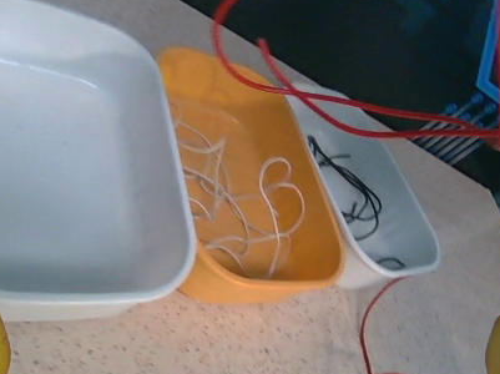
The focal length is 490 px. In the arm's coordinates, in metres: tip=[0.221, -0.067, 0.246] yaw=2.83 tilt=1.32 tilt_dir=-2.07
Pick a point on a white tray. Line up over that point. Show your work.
White tray: at (55, 210)
Going straight down, the gripper lands: below the image
Offset right in the image ≈ -0.004 m
Offset up in the image ≈ 0.183 m
Image right, in the arm's axes = (cos(yaw), sin(yaw)) = (cos(2.83), sin(2.83)) = (-0.952, 0.307)
Image up, in the arm's axes = (-sin(yaw), cos(yaw)) = (-0.307, -0.952)
Move = offset right * image right + offset up * image up = -0.004 * (-0.952, 0.307) + 0.183 * (-0.307, -0.952) = (-0.052, -0.175) m
Target = tip + move = (0.221, -0.067) + (-0.052, -0.175) = (0.169, -0.242) m
Length of the move = sqrt((-0.052)^2 + (-0.175)^2) = 0.183 m
Lined up before the move (within 0.02 m)? 0.183 >= 0.02, so no
